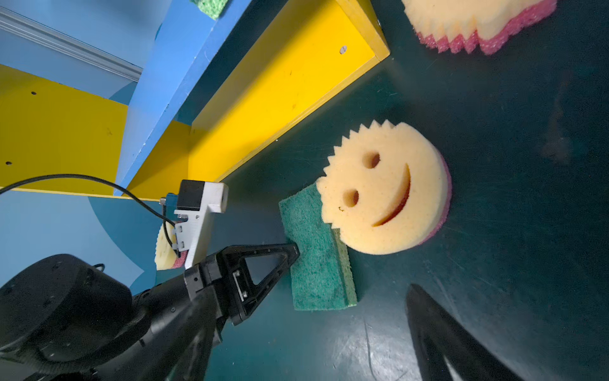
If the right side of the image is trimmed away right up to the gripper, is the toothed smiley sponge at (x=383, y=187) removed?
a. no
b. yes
b.
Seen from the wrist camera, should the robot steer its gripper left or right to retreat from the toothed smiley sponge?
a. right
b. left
b.
